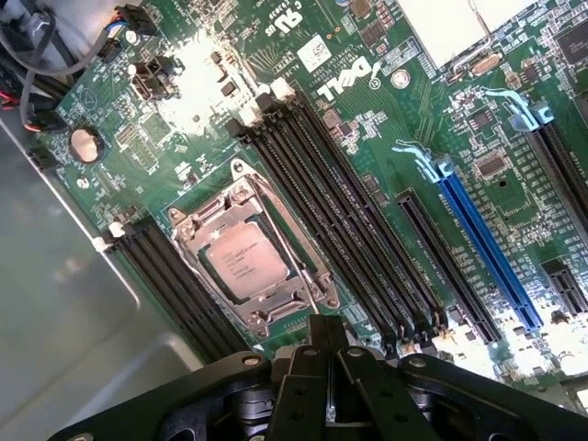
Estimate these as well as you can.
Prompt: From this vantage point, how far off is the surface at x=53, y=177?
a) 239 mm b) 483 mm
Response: a) 239 mm

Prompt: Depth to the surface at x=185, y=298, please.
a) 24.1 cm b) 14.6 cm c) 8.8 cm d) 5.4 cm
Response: a) 24.1 cm

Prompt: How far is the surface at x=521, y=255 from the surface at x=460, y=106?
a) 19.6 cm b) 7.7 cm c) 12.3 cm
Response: b) 7.7 cm

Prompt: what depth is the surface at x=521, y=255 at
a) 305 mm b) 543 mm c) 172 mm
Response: c) 172 mm

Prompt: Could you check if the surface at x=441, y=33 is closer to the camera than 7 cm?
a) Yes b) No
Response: b) No

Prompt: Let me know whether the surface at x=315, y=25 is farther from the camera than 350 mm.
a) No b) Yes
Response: a) No

